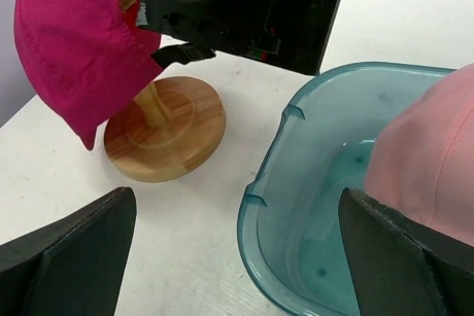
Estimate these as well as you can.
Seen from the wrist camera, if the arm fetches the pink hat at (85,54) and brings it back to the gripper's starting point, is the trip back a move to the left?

no

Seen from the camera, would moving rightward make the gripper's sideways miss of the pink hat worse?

yes

